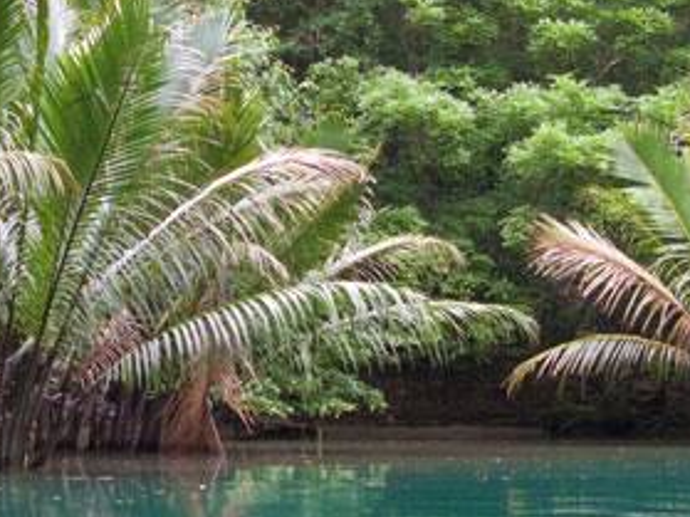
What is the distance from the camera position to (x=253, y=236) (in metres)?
14.4

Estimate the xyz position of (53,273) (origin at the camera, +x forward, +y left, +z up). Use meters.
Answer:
(12.36, 1.81, -0.09)

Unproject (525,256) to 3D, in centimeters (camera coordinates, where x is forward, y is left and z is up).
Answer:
(1993, -176, 3)

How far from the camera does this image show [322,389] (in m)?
17.4

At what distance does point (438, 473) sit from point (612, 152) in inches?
243

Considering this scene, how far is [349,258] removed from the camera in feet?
50.4

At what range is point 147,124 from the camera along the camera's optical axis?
12.1m

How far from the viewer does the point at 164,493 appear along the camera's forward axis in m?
10.9

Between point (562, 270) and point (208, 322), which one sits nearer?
point (208, 322)

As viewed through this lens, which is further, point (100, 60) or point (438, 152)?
point (438, 152)

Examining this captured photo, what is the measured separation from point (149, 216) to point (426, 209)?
7633 mm

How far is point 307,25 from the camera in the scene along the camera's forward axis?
2143cm

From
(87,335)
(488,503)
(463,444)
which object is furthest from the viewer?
(463,444)

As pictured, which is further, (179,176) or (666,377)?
(666,377)

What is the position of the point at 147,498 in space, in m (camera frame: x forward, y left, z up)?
(10.53, 1.04, -1.26)

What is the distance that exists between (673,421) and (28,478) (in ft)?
33.2

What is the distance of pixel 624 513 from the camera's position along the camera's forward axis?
10.2m

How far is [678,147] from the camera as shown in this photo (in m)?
20.6

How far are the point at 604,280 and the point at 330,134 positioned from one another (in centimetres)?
362

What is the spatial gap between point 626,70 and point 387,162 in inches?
110

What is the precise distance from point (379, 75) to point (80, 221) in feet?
27.0

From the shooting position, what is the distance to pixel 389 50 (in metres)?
21.5

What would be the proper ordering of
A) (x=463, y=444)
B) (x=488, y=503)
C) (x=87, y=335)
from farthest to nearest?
(x=463, y=444) > (x=87, y=335) > (x=488, y=503)
